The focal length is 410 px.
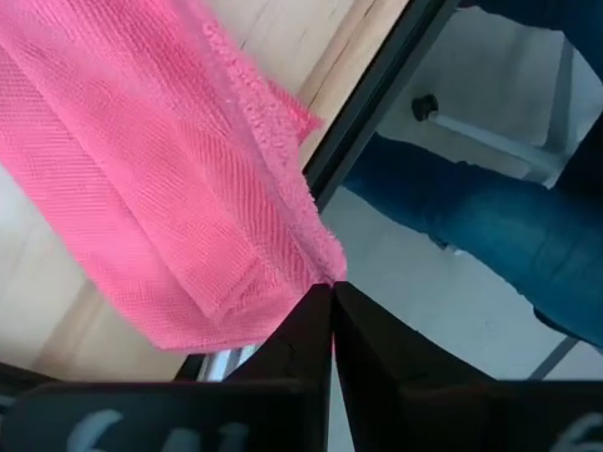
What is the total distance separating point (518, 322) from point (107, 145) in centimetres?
149.2

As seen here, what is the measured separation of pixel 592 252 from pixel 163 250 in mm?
604

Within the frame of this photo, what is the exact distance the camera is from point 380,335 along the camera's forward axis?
0.07 metres

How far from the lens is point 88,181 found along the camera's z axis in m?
0.18

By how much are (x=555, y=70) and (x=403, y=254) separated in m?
0.62

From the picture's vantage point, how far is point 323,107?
0.20 metres

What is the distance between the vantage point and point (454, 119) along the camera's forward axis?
1065mm

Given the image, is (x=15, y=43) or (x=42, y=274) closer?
(x=15, y=43)

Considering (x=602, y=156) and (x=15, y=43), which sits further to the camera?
(x=602, y=156)

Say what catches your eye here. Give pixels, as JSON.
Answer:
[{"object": "pink towel", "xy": [317, 266]}]

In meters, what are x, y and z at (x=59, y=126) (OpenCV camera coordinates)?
(-0.105, -0.043, 0.173)

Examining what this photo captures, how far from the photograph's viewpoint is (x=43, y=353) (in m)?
0.22

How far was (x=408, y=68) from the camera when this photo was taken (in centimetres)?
20.1

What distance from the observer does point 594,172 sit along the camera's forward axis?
26.78 inches

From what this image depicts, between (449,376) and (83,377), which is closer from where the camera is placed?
(449,376)

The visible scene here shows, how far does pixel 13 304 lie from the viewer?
0.682ft

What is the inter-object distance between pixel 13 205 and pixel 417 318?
4.048 ft

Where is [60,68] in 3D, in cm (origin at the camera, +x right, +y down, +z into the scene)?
(-9.7, -6.4, 16.1)
